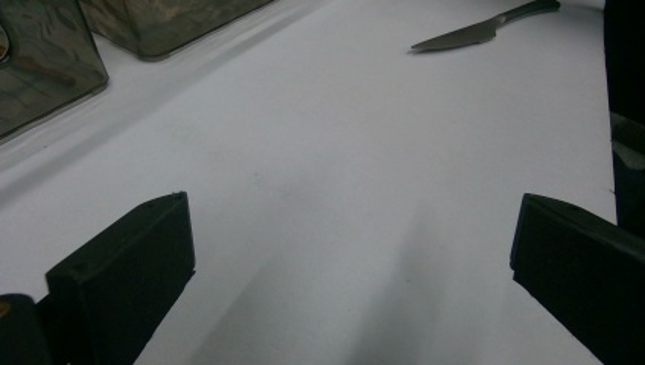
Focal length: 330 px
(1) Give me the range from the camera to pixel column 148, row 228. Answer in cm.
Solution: 6.8cm or so.
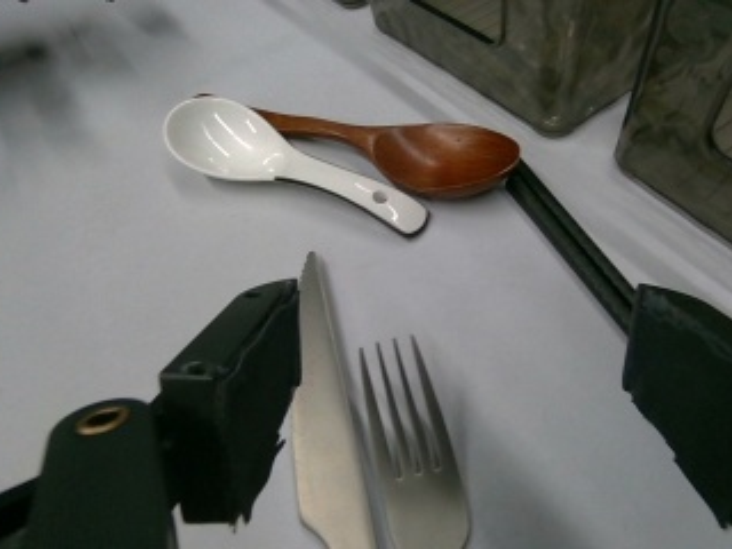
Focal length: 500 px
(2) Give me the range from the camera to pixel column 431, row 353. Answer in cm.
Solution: 16.8cm or so.
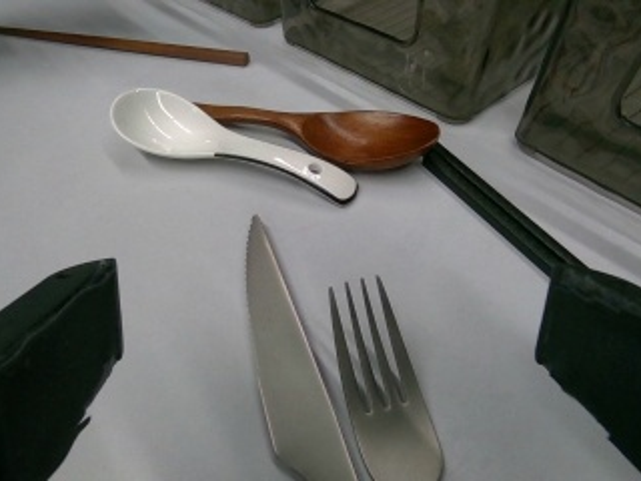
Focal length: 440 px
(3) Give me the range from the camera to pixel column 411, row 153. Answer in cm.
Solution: 19.6cm or so.
